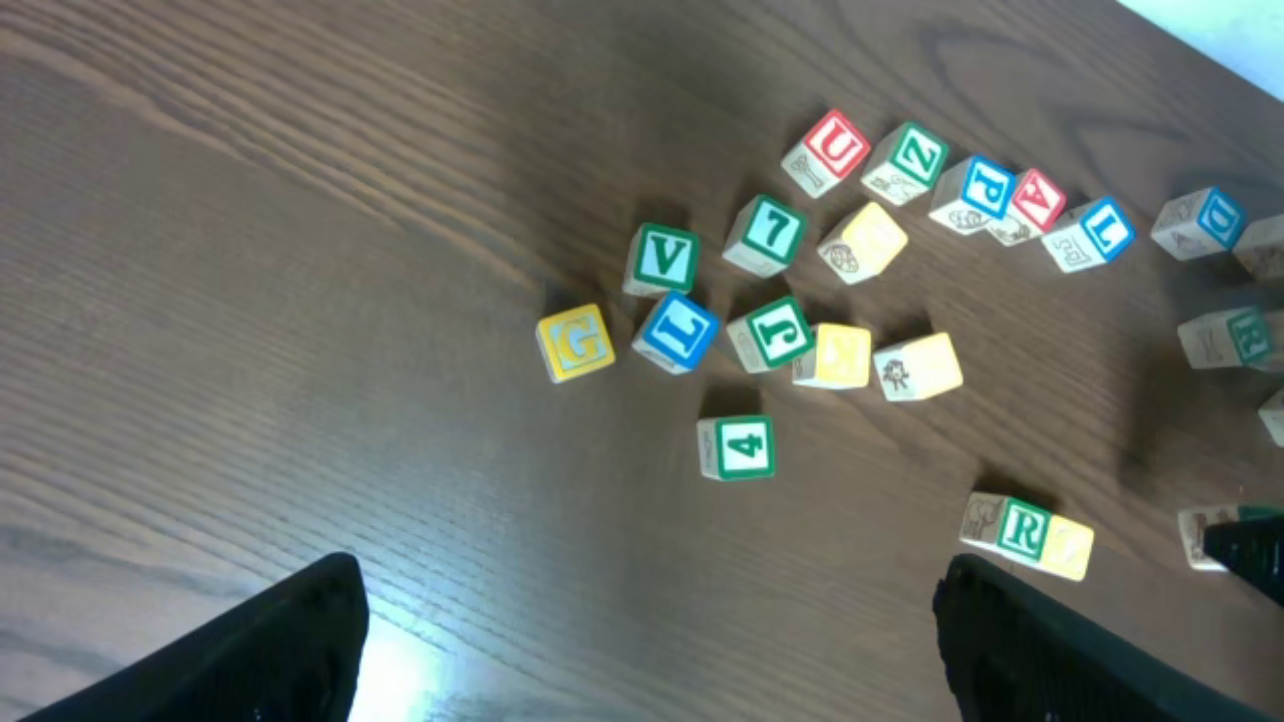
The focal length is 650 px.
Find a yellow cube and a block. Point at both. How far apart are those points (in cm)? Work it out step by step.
Yellow cube: pixel (857, 249), depth ≈ 34.8 cm
Block: pixel (831, 151), depth ≈ 35.0 cm
Gap in the image plane ≈ 5.5 cm
Depth gap = 35.0 - 34.8 = 0.2 cm
Straight-line distance = √(gap in the image plane² + depth gap²) = √(5.5² + 0.2²) = 5.5 cm
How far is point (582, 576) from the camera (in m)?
0.33
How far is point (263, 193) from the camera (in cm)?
31.6
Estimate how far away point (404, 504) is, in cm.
31.7
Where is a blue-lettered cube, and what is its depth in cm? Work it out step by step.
Position in the image: (679, 327)
Edges: (657, 364), (696, 306)
Size in the image = √((696 - 657)² + (364 - 306)²) = 70 px
Physical size ≈ 3.5 cm
Distance = focal length × physical size / size in the image = 650 × 3.5 / 70 = 32.5 cm
